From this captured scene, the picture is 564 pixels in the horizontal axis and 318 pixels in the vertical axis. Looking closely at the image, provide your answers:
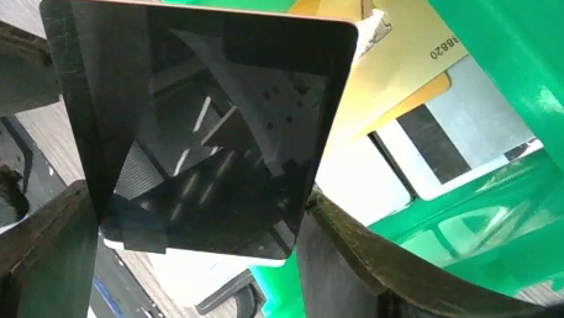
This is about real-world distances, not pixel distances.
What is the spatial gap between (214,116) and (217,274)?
0.218 m

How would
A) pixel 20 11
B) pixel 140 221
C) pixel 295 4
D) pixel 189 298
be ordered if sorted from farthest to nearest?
pixel 20 11 > pixel 189 298 > pixel 295 4 > pixel 140 221

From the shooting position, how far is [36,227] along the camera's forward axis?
103mm

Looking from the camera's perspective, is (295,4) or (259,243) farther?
(295,4)

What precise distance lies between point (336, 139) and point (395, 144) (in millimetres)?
25

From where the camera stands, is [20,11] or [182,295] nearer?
[182,295]

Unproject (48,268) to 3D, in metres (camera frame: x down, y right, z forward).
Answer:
(0.020, -0.042, 0.092)

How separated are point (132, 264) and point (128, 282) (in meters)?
0.025

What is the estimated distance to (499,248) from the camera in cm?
12.2

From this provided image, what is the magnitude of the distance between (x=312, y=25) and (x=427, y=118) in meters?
0.104

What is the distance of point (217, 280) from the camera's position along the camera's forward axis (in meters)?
0.315

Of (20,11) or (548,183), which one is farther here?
(20,11)

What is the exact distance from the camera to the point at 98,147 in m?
0.113

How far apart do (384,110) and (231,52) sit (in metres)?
0.109

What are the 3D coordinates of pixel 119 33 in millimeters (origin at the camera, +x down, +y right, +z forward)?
(-22, -29, 92)

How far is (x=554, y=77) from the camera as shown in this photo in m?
0.102

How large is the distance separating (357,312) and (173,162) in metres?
0.050

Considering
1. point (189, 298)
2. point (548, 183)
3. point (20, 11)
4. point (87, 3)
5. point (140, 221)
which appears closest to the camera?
point (87, 3)

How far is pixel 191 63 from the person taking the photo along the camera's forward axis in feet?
0.316

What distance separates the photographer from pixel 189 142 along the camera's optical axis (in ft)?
0.363

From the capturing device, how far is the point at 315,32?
92 millimetres

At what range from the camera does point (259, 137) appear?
4.31 inches

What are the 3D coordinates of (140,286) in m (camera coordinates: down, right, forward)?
(0.103, -0.115, 0.423)
